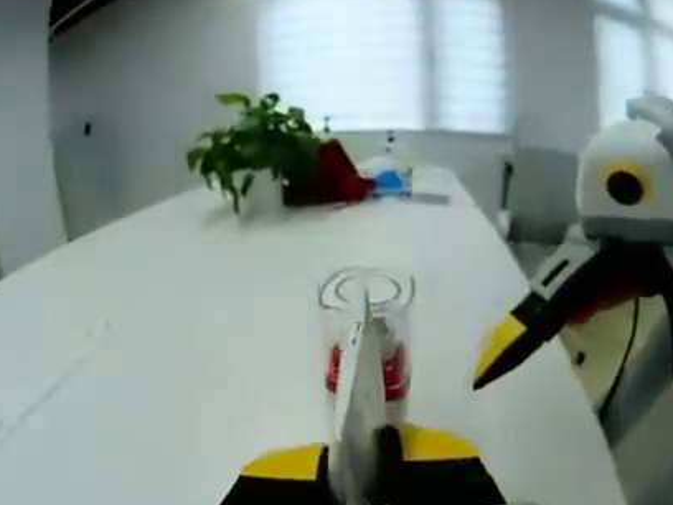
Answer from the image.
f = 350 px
larger camera distance the surface at <103, 144> or the surface at <53, 283> - The surface at <103, 144>
larger camera distance the surface at <117, 14> or the surface at <619, 312> - The surface at <117, 14>
larger camera distance the surface at <574, 492> or the surface at <487, 134> - The surface at <487, 134>
the surface at <152, 180> z-depth - 266 centimeters
